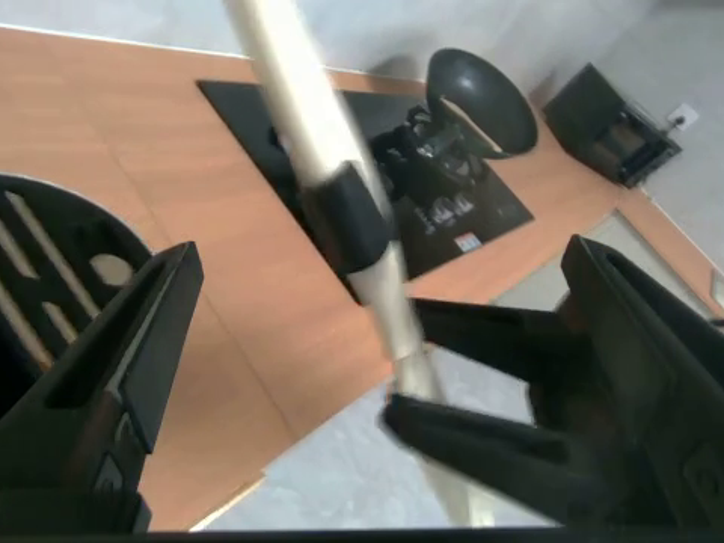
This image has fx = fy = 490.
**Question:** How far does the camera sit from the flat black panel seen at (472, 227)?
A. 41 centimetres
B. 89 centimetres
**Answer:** B

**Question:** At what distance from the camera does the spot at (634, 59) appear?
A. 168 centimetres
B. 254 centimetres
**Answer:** A

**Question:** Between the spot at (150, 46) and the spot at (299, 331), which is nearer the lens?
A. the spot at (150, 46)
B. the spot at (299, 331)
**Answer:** B

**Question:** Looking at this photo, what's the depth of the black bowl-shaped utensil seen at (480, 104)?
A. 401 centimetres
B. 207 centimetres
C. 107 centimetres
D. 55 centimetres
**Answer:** C

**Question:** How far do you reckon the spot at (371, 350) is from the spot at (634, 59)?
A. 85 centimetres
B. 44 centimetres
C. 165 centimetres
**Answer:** C

